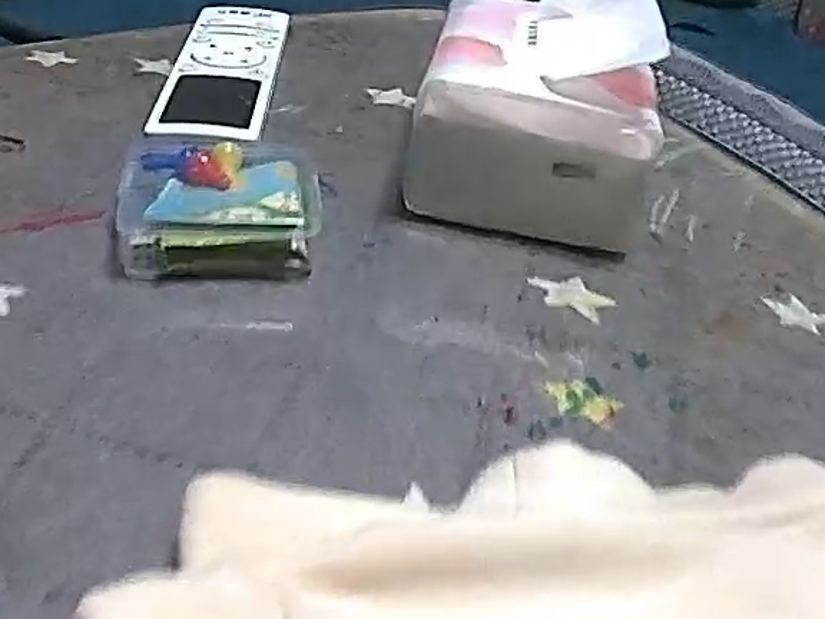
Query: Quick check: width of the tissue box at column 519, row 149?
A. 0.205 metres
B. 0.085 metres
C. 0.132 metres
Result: B
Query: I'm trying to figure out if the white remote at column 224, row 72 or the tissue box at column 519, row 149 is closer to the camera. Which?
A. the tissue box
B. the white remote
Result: A
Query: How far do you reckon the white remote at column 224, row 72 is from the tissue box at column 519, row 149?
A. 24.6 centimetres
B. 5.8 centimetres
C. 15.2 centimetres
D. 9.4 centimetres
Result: C
